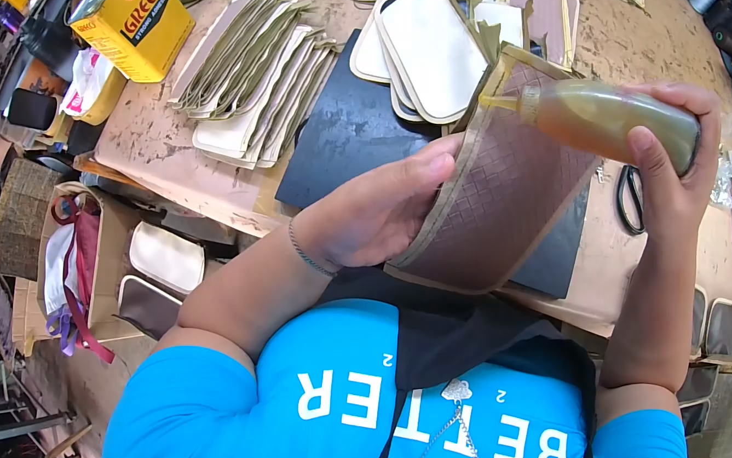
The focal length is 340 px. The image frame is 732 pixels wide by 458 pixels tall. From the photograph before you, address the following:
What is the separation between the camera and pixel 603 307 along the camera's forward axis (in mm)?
391

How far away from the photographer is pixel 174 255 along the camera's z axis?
2.101ft

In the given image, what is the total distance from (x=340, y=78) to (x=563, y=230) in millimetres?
374

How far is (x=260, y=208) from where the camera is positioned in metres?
0.45

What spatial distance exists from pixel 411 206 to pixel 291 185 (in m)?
0.23

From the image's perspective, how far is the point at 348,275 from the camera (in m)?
0.44

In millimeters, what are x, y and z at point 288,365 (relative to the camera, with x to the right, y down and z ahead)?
(-62, 107, 247)

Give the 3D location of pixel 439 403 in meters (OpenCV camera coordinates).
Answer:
(0.052, 0.127, 0.218)

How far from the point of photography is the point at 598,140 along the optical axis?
17.3 centimetres

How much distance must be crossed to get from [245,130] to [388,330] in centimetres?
32.9

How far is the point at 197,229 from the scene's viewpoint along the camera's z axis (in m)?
1.22

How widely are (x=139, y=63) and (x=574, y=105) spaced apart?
0.65 meters

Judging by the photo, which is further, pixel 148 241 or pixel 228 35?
pixel 148 241

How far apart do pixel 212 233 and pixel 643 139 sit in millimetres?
1303

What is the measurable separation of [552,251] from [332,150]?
318mm

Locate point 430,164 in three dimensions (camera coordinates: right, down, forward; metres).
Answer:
(0.037, -0.037, 0.189)

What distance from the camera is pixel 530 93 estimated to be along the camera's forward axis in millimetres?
186

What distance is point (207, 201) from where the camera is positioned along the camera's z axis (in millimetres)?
477

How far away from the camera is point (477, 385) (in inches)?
9.03

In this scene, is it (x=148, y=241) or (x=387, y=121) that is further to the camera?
(x=148, y=241)
